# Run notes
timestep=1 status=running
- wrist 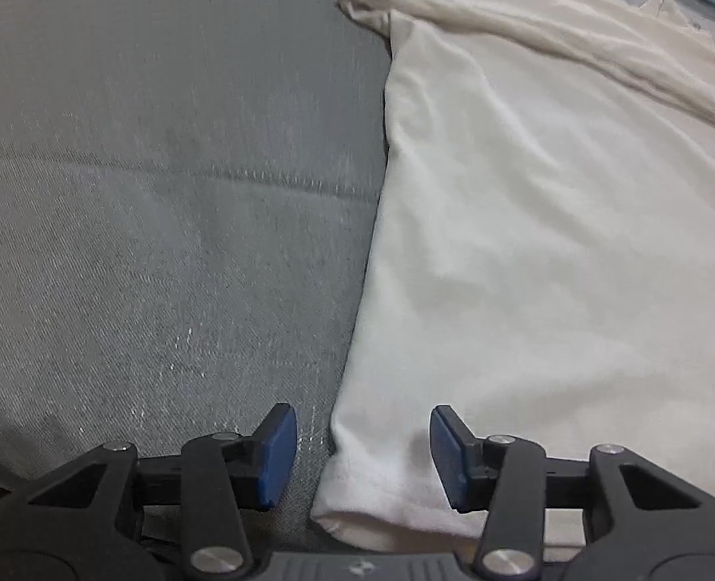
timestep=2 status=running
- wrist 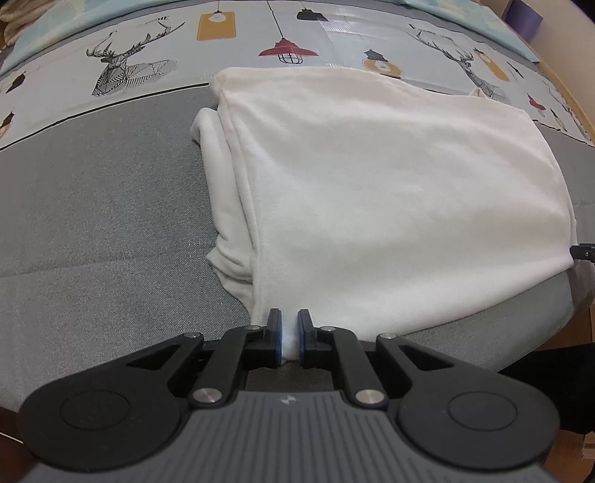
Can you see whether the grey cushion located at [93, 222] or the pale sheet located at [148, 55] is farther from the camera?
pale sheet

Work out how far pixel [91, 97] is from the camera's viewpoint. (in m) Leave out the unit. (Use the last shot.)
0.260

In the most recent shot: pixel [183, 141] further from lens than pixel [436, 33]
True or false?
false

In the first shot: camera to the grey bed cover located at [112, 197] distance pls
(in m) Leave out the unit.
0.212

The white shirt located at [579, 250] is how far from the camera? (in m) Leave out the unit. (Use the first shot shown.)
0.244

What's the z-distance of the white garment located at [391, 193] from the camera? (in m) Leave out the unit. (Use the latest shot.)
0.211

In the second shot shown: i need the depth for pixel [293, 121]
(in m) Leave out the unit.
0.222

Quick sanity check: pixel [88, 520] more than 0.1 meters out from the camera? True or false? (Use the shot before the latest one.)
false

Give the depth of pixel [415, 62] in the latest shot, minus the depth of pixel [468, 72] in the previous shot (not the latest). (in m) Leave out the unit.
0.057

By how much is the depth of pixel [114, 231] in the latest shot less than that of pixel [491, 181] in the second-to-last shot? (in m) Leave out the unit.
0.046

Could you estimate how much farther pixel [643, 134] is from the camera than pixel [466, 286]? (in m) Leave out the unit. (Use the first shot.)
0.093

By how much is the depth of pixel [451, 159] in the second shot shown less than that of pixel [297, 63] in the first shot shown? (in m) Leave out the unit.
0.041

